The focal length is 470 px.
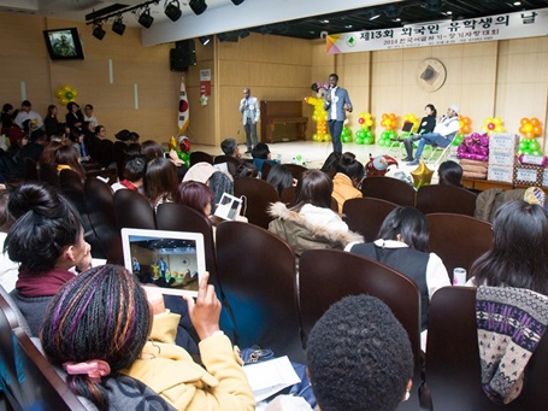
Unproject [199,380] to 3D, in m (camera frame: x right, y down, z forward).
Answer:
(-0.17, 0.39, 1.05)

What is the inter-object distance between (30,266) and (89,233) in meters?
2.68

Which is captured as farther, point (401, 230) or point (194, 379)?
point (401, 230)

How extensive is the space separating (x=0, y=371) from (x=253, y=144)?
33.5 feet

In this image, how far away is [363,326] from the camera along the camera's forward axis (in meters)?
0.81

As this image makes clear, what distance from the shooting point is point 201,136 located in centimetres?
1330

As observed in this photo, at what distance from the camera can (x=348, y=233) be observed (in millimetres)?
2328

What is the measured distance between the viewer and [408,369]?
841 mm

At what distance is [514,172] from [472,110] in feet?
20.8

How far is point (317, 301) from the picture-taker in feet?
5.84

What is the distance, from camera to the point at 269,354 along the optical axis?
1617mm

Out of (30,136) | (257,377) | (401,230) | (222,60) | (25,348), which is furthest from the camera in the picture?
(222,60)

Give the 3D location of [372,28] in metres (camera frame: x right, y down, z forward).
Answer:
(2.58, -4.62, 12.14)

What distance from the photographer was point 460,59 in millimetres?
11222

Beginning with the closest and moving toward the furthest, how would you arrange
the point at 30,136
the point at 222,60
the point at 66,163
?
the point at 66,163
the point at 30,136
the point at 222,60

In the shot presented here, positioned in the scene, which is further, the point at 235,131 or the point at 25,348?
the point at 235,131

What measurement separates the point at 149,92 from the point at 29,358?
12.5 metres

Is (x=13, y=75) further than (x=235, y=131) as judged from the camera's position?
No

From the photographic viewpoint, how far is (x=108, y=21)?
11274mm

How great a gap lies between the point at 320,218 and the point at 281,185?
160cm

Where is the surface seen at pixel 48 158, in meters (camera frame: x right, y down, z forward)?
(-2.44, -0.51, 5.08)

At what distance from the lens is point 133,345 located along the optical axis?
95cm

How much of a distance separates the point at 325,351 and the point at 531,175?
530 centimetres
